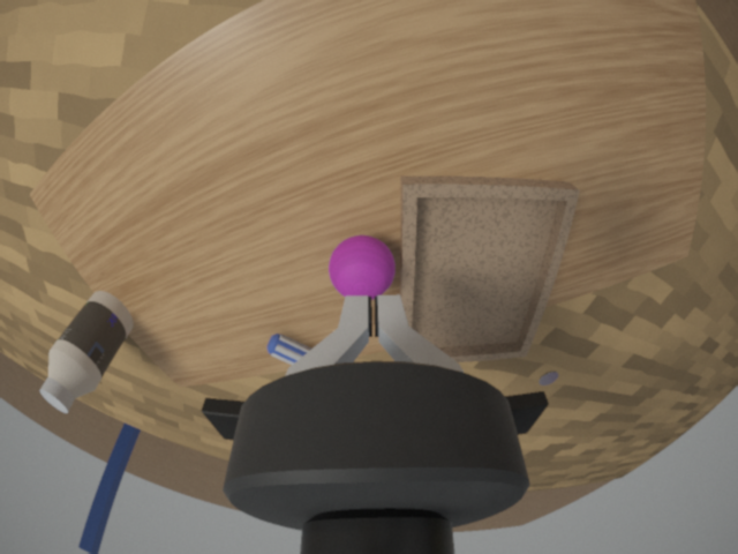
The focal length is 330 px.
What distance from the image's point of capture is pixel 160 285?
0.768 ft

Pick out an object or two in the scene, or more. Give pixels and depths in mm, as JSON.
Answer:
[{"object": "tray", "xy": [481, 260], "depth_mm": 214}, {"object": "ball", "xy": [361, 267], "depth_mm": 179}, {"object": "bottle", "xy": [85, 350], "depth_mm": 195}, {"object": "coin", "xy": [548, 377], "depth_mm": 299}]

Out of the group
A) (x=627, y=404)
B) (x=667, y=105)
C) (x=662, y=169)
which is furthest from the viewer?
(x=627, y=404)

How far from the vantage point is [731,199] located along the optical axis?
0.17 metres

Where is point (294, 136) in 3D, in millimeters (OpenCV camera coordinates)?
(-41, -78, 171)

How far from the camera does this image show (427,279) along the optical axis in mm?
224

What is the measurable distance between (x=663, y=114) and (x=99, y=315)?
0.47 m

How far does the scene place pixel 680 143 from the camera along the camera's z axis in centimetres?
15.3

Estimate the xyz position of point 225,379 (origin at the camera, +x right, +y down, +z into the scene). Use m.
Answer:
(-0.146, 0.104, 0.304)

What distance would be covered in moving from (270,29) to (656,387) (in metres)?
0.60

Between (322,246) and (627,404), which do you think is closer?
(322,246)

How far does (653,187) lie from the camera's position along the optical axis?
176 mm

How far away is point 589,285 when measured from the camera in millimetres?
230

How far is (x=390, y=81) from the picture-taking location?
6.00 inches

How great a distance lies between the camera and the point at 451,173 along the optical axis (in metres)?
0.18

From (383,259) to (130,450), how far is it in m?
1.83

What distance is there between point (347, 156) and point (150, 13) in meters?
0.15
